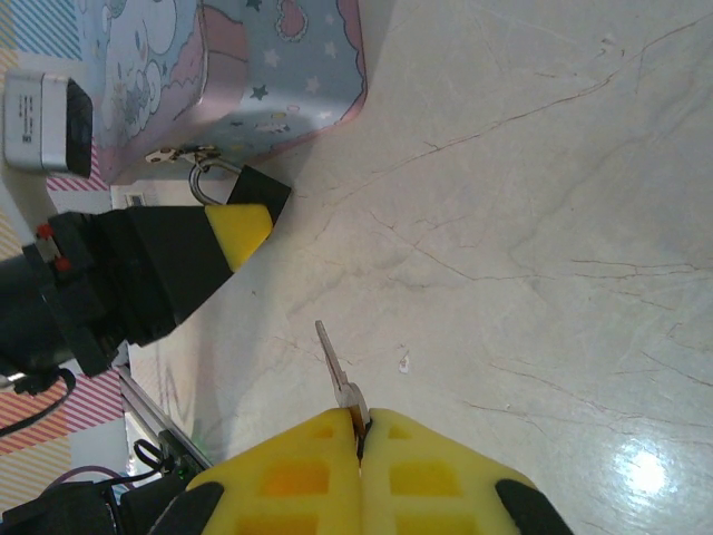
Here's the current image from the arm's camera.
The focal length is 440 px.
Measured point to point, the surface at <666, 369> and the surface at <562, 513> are 6.3 centimetres apart.
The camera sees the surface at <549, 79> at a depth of 13.2 centimetres.
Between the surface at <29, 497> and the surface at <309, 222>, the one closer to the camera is the surface at <309, 222>.
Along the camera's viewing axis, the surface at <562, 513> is 14.5 centimetres out.
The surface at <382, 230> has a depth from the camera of 19.4 centimetres.
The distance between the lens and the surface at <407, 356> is 19.2 centimetres.
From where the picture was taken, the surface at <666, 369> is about 11.7 centimetres away.
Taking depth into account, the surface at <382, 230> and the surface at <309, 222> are 5.7 centimetres apart.
